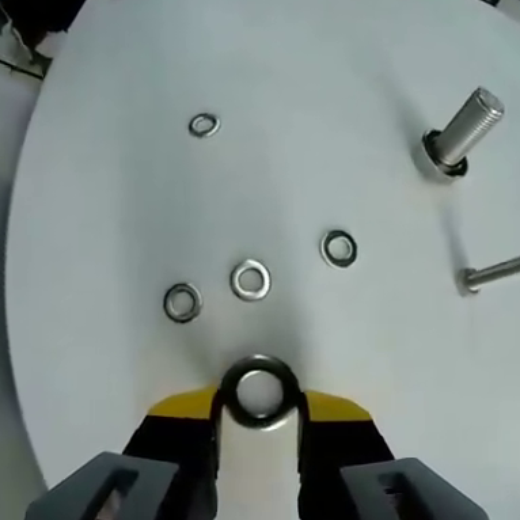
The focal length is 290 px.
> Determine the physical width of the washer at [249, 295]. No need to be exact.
19 mm
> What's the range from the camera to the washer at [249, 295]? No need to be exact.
134 mm
